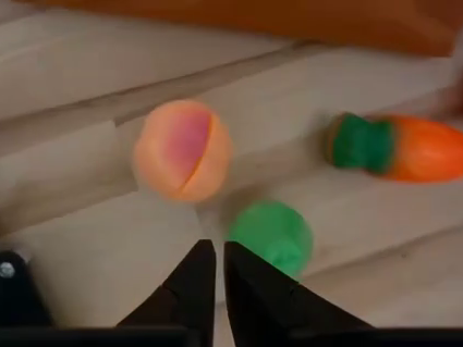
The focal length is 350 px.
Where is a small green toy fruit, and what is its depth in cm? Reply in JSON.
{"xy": [271, 236], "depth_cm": 19.1}
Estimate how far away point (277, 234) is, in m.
0.19
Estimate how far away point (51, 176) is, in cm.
22.1
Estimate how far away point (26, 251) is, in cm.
23.2
